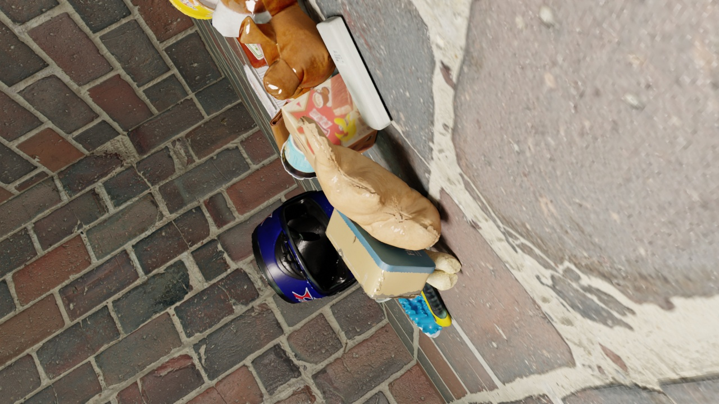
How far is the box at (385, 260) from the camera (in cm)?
69.7
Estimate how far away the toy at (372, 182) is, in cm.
61.5
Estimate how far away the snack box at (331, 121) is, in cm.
70.1
